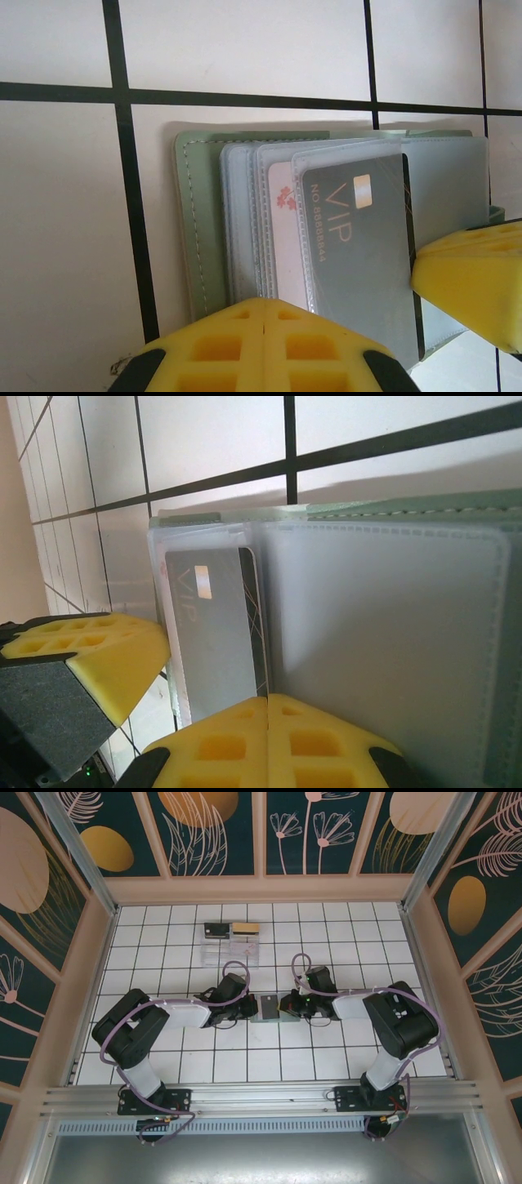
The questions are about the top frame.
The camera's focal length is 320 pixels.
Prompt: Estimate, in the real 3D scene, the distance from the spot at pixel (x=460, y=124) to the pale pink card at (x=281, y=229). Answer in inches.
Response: 5in.

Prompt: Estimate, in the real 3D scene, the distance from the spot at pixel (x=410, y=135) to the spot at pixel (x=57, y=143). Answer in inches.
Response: 5in.

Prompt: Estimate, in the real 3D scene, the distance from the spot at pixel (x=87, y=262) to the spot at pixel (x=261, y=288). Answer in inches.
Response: 2in.

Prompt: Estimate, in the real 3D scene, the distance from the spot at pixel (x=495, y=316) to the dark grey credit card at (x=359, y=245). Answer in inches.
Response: 2in.

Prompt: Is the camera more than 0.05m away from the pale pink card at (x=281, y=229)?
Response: Yes.

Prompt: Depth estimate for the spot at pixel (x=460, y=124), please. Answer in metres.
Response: 0.17m.

